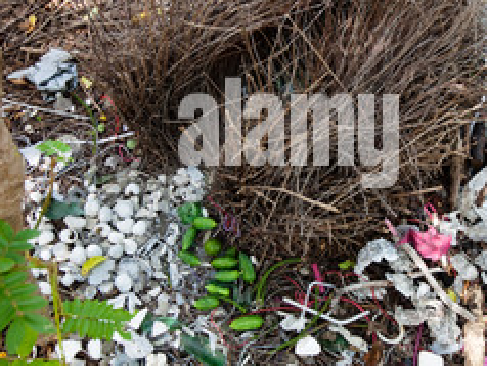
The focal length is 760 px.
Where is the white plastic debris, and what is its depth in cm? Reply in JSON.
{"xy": [50, 72], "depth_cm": 124.8}
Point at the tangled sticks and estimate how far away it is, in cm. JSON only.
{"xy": [312, 66], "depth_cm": 113.1}
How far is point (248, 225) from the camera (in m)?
1.083
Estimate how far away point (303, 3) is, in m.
1.195
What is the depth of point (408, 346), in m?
1.068
